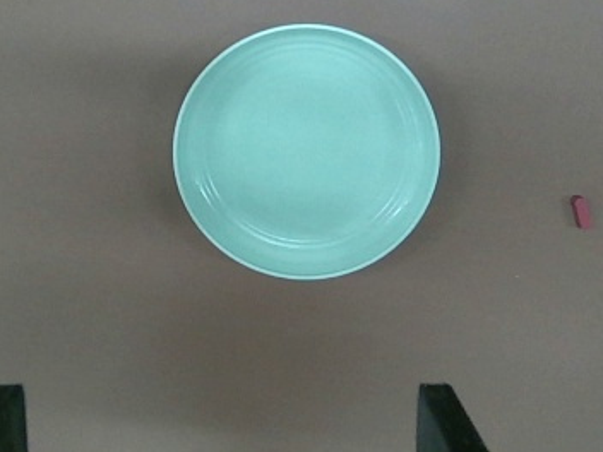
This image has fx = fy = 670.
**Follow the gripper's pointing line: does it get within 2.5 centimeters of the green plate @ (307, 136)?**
no

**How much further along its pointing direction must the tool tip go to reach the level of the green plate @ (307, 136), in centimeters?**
roughly 35.0 centimeters

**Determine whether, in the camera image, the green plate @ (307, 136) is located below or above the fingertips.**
above

